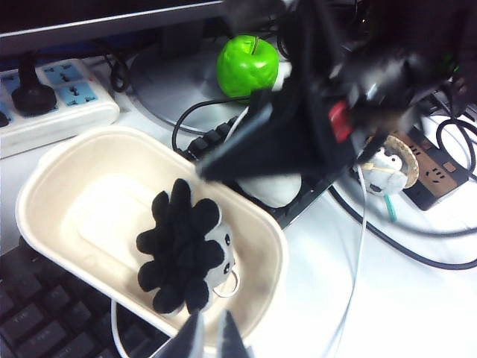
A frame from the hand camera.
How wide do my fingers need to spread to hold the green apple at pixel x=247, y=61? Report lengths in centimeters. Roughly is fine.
8
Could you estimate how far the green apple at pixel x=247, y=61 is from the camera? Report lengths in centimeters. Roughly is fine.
41
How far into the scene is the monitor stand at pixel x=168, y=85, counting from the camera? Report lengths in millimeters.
448
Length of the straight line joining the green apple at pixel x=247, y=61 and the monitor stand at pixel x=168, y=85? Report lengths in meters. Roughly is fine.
0.11
